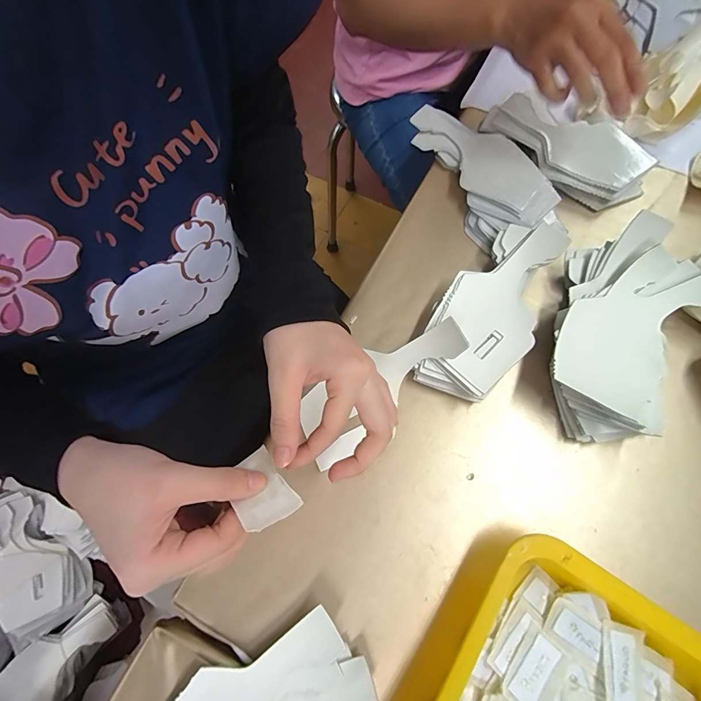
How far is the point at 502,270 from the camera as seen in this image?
39.3cm

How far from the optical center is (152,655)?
11.65 inches

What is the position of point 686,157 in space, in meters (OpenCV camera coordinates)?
(0.409, -0.235, 0.453)

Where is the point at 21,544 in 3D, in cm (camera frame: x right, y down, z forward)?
(-50.5, 29.8, 57.1)

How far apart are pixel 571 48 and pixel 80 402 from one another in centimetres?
57.0

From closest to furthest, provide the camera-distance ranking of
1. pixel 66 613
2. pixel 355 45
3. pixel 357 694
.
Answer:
pixel 357 694, pixel 66 613, pixel 355 45

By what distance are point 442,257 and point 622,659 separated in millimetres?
386

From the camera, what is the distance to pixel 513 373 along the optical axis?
378 millimetres

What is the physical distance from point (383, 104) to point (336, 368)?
2.140 feet

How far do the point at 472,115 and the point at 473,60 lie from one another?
0.266 meters

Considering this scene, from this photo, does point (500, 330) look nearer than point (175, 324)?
No

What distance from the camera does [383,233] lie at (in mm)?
1320

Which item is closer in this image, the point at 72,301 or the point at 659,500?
the point at 72,301

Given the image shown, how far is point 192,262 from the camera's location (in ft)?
0.927

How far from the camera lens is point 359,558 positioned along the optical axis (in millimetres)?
326

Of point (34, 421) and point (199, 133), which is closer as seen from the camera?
point (199, 133)

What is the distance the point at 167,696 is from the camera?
0.290m

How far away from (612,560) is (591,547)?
0.060 feet

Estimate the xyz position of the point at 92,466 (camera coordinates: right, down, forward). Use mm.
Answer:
(-149, 67, 214)

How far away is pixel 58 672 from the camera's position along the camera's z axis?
529mm

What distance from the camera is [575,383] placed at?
32.3 cm

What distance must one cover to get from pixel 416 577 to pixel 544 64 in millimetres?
501

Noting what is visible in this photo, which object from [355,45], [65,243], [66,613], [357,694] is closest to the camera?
[65,243]
